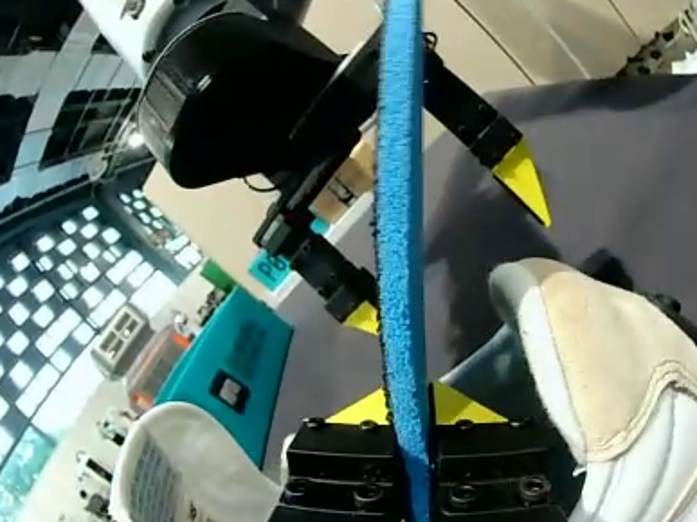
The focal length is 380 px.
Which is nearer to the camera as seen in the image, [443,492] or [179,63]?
[443,492]

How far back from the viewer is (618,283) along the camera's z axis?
0.18 m

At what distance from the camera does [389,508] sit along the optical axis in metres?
0.07

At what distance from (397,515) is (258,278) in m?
1.69

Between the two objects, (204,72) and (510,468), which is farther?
(204,72)

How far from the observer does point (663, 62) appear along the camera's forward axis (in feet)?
4.67

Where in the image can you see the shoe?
[622, 407]

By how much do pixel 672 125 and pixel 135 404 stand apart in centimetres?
337.3

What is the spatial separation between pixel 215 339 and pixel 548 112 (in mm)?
581

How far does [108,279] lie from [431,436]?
314.41 inches

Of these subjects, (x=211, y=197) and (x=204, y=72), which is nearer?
(x=204, y=72)

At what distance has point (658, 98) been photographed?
9.44 inches

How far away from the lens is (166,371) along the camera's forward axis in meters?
2.82

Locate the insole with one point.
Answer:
[398, 247]

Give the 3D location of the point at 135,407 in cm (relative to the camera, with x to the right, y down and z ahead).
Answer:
(-178.7, 119.4, 261.0)

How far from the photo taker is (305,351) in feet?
1.94

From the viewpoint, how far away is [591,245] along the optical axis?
22.3 cm

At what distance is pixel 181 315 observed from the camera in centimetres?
694.7

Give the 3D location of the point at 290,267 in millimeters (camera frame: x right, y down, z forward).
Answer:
(-31, 4, 201)
